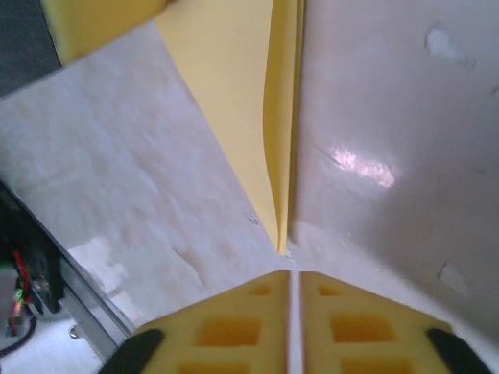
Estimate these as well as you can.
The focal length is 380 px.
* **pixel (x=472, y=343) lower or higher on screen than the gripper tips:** lower
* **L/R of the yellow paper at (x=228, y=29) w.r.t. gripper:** left
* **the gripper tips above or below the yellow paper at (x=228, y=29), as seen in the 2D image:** below
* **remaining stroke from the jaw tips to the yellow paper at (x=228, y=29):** 53 millimeters
